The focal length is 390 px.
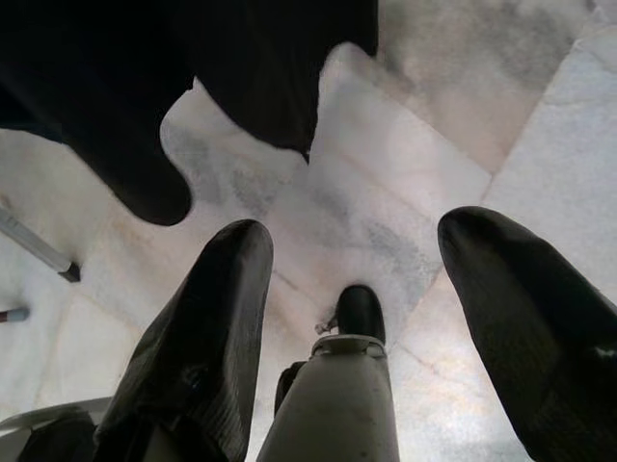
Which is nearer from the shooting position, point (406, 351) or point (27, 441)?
point (27, 441)

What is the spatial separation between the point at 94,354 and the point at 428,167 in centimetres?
66.4

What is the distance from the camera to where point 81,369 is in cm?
69.5

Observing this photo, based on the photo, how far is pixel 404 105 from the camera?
617 millimetres

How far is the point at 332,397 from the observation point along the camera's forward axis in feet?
0.670

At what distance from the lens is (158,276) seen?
67.4 centimetres

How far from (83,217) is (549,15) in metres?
0.843

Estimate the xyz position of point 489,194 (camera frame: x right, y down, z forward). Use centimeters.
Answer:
(27.1, -4.6, 60.0)

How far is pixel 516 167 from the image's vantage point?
0.596m

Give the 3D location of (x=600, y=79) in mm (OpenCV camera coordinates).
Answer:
(430, -219, 585)

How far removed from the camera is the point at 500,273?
0.241 feet

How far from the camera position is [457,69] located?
60.8 centimetres

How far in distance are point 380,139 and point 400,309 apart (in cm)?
27.3

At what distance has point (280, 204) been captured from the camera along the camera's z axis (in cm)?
64.4

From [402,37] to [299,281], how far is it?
16.78 inches

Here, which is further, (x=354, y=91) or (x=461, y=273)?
(x=354, y=91)

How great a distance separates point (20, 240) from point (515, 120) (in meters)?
0.879

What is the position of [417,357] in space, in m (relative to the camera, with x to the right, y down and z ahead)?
(0.164, 0.208, 0.608)

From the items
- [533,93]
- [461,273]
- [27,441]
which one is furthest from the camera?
[533,93]

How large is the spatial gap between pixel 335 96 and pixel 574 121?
14.39 inches

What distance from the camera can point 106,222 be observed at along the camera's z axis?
2.265ft

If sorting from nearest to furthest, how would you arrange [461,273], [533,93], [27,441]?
[461,273] → [27,441] → [533,93]
